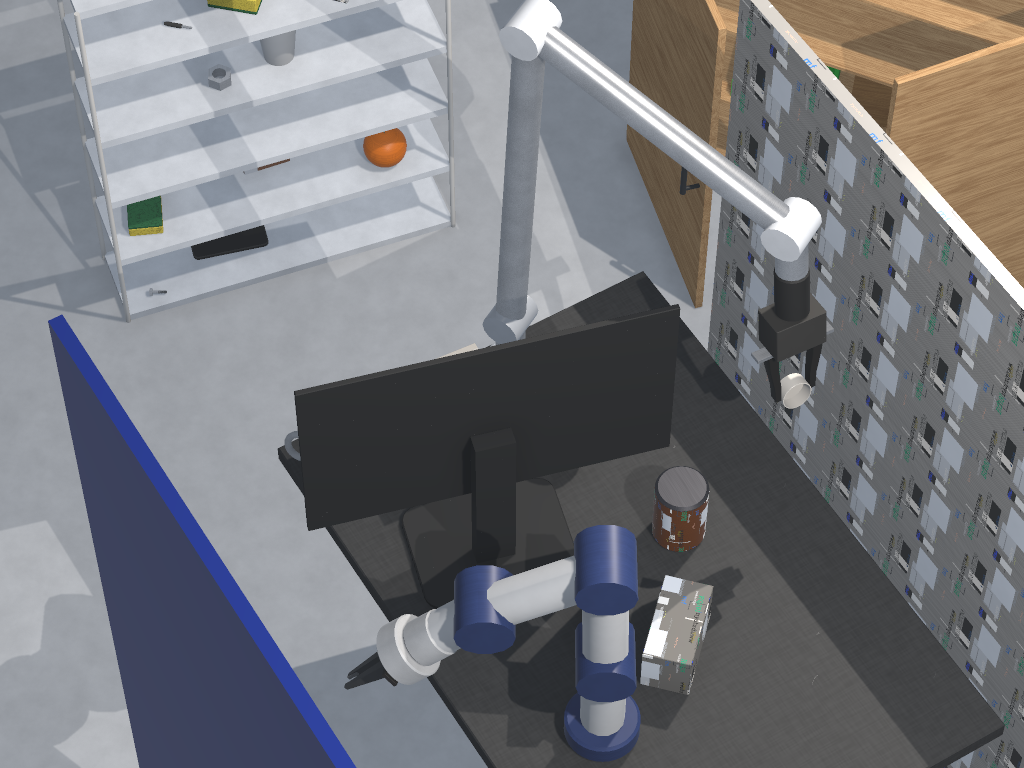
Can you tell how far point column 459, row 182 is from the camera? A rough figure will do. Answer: 573 cm
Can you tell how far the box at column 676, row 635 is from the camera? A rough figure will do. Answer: 399 cm
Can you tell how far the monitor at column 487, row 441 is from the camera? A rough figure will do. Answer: 393 cm
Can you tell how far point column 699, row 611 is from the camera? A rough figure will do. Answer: 402 cm
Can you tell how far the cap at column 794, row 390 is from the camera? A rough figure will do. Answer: 402 cm
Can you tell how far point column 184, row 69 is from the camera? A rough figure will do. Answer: 523 cm
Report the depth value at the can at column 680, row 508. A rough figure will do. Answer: 408 cm
